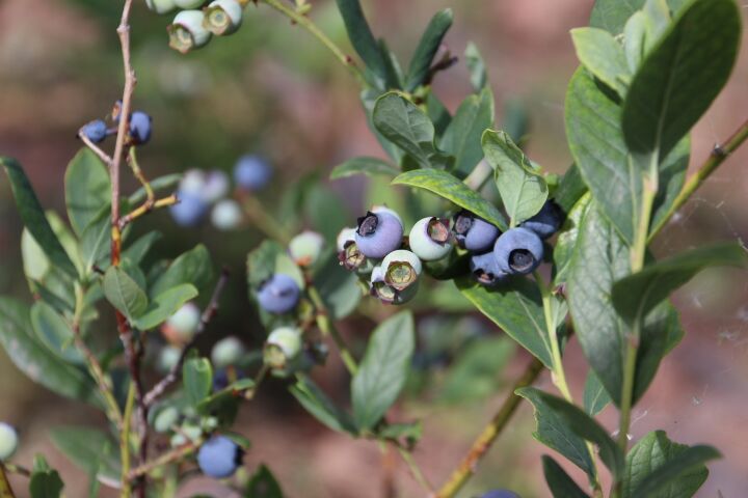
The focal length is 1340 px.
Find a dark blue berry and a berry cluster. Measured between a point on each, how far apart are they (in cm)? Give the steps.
Dark blue berry: pixel (518, 251), depth ≈ 34.0 cm
Berry cluster: pixel (437, 244), depth ≈ 34.8 cm
Offset across the image ≈ 2.0 cm
Depth offset = 34.8 - 34.0 = 0.8 cm
Straight-line distance = sqrt(offset across the image^2 + depth offset^2) = sqrt(2.0^2 + 0.8^2) = 2.2 cm
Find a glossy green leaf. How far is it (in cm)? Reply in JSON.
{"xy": [670, 278], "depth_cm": 29.8}
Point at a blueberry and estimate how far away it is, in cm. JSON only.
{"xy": [378, 234], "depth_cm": 35.3}
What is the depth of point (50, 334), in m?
0.44
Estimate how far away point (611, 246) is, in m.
0.32
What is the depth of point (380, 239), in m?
0.35
